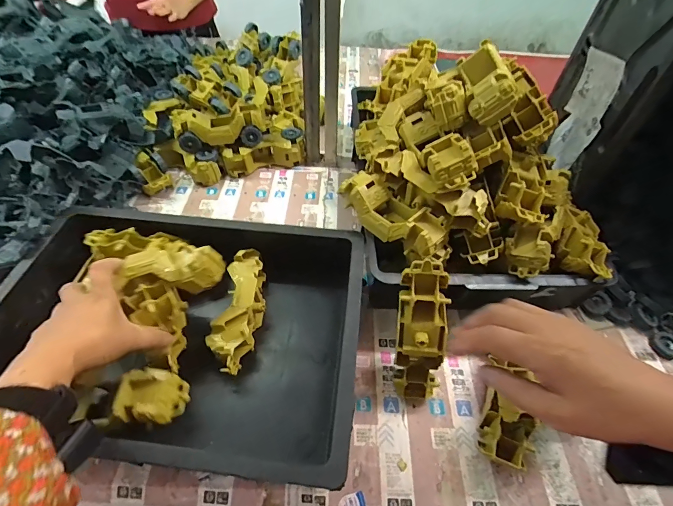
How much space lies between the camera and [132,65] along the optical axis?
0.80 metres

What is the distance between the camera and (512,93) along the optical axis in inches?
16.79

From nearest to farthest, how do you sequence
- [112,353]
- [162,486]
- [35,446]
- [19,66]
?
[35,446] < [112,353] < [162,486] < [19,66]

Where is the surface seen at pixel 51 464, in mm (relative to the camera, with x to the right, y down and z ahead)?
(-190, 140, 240)

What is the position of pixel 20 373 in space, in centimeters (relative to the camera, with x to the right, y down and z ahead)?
(-24.0, 9.1, 27.4)

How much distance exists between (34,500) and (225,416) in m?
0.23

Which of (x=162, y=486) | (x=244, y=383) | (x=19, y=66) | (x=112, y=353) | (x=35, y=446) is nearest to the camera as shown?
(x=35, y=446)

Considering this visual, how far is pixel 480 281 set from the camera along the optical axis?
46.2 cm

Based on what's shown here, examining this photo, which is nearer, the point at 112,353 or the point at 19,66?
the point at 112,353

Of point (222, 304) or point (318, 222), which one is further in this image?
point (318, 222)

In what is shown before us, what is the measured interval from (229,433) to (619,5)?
0.87m

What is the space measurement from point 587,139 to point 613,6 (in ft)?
0.77

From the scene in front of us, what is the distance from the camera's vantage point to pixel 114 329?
0.35 m

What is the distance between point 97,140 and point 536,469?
2.638ft

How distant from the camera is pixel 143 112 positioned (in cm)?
75.1

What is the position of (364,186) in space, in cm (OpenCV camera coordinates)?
(3.8, -8.9, 48.9)

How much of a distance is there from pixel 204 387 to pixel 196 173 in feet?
1.29

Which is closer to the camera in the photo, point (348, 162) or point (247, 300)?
point (247, 300)

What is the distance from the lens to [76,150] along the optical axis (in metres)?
0.62

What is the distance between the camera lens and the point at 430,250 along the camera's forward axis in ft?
1.47

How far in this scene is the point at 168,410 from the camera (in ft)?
1.29

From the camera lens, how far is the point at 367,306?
0.55 metres

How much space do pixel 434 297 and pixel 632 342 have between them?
0.35 metres
